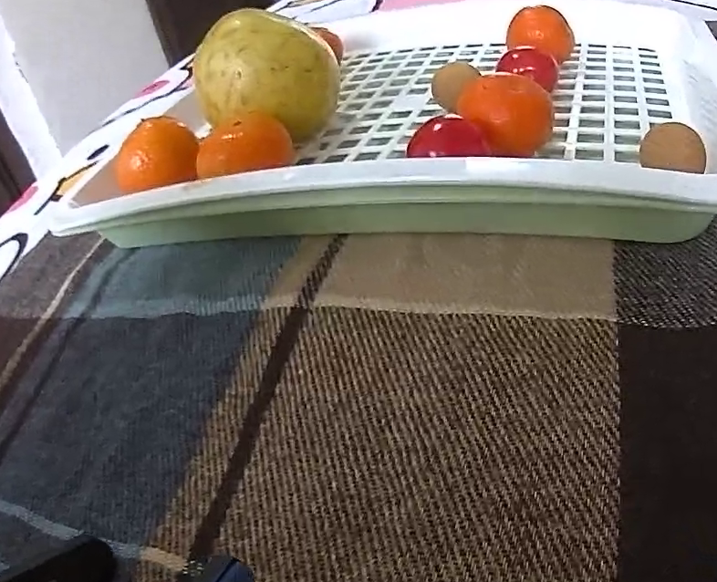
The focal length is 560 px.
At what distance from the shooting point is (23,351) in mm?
237

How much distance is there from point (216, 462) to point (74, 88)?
6.024ft

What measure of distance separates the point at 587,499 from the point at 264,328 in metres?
0.12

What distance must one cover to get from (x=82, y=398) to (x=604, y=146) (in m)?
0.23

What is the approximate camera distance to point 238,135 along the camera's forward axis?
22.6 cm

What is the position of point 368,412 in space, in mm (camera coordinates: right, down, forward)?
(2, 33, 150)

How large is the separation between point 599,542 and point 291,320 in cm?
12.0

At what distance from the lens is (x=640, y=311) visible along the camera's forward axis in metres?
0.15

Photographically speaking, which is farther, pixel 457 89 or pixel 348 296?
pixel 457 89

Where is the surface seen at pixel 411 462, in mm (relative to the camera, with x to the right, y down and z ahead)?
(13, 42, 134)

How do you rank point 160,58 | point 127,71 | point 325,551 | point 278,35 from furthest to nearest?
point 160,58, point 127,71, point 278,35, point 325,551

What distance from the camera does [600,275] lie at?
16.6 centimetres

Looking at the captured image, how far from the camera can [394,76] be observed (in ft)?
1.07

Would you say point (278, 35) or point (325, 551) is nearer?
point (325, 551)

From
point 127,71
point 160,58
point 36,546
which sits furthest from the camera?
point 160,58

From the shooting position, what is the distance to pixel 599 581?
97mm

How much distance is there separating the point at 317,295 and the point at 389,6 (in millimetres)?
492

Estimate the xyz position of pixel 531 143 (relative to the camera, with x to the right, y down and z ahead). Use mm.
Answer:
(62, -57, 199)

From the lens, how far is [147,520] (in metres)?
0.14

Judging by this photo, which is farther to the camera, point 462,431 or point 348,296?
point 348,296

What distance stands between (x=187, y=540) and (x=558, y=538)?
96mm

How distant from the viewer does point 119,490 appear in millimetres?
154

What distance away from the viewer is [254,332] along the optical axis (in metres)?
0.19
